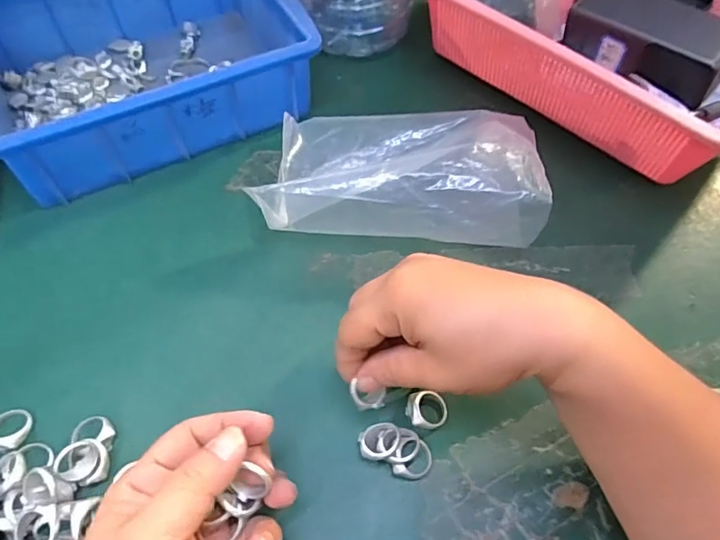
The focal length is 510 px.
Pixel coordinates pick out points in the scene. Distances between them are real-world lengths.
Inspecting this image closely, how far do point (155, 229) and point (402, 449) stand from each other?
229 millimetres

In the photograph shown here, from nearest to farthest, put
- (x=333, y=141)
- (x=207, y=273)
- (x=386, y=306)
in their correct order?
(x=386, y=306) → (x=207, y=273) → (x=333, y=141)

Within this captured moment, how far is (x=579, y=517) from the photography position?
0.924ft

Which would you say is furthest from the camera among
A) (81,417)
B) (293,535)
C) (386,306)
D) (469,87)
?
(469,87)

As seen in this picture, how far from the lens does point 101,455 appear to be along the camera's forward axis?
27.6 cm

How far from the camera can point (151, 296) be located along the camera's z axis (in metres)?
0.337

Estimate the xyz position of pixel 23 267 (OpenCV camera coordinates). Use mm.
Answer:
(-232, -2, 352)

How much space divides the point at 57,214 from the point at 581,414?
1.212 ft

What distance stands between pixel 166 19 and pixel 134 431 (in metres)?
0.364

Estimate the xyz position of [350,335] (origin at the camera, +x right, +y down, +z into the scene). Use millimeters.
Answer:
(-5, 33, 256)

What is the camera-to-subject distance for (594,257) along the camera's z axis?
1.202 feet

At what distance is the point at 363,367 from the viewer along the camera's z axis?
0.274 metres

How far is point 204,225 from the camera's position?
370 mm

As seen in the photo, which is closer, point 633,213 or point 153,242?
point 153,242

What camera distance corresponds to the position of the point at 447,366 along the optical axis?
23.4 centimetres

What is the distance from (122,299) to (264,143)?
6.54 inches

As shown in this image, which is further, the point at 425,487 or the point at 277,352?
the point at 277,352

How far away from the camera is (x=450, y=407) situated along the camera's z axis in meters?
0.311

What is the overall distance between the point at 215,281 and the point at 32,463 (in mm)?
144

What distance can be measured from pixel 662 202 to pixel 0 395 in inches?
18.96

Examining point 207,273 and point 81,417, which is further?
point 207,273

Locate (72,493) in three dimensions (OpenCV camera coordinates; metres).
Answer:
(-0.154, 0.119, 0.273)

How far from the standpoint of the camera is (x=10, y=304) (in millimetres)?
336
